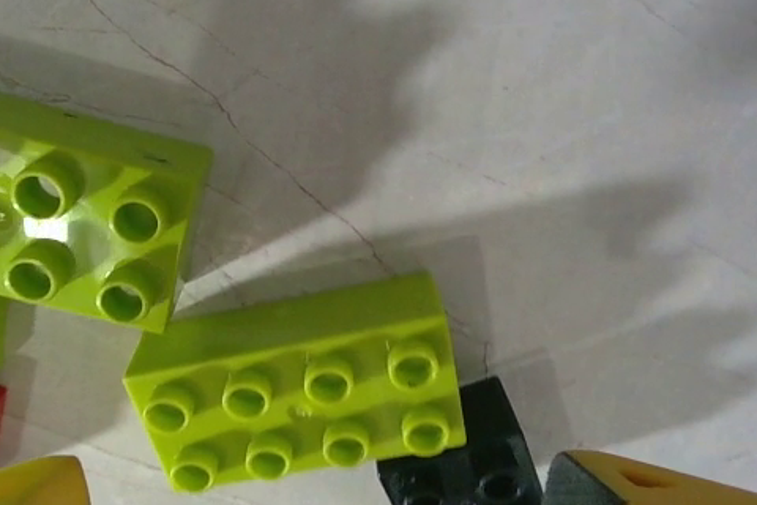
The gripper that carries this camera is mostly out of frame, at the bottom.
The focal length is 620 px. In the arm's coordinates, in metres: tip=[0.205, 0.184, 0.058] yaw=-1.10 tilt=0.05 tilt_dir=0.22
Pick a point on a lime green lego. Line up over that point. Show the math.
Lime green lego: at (292, 403)
Going straight down, the gripper lands at: (315, 387)
Error right in the picture: about -0.005 m
Error up in the picture: about -0.007 m
Picture right, in the arm's axes = (cos(yaw), sin(yaw)) = (cos(-1.10), sin(-1.10)) = (0.454, -0.891)
Picture up, in the arm's axes = (-sin(yaw), cos(yaw)) = (0.891, 0.454)
Move = error right * picture right + error up * picture up = -0.005 * (0.454, -0.891) + (-0.007) * (0.891, 0.454) = (-0.009, 0.001) m
New position = tip + move = (0.205, 0.184) + (-0.009, 0.001) = (0.196, 0.185) m
Length of the move = sqrt((-0.009)^2 + 0.001^2) = 0.009 m
Lined up to begin with (within 0.02 m)? 0.009 < 0.02, so yes
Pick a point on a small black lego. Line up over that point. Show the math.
Small black lego: at (473, 482)
Going straight down, the gripper lands at: (315, 387)
Error right in the picture: about 0.032 m
Error up in the picture: about -0.027 m
Picture right, in the arm's axes = (cos(yaw), sin(yaw)) = (cos(-1.10), sin(-1.10)) = (0.454, -0.891)
Picture up, in the arm's axes = (-sin(yaw), cos(yaw)) = (0.891, 0.454)
Move = error right * picture right + error up * picture up = 0.032 * (0.454, -0.891) + (-0.027) * (0.891, 0.454) = (-0.010, -0.041) m
New position = tip + move = (0.205, 0.184) + (-0.010, -0.041) = (0.195, 0.143) m
Length of the move = sqrt((-0.010)^2 + (-0.041)^2) = 0.042 m
Lined up to begin with (within 0.02 m)? 0.042 >= 0.02, so no
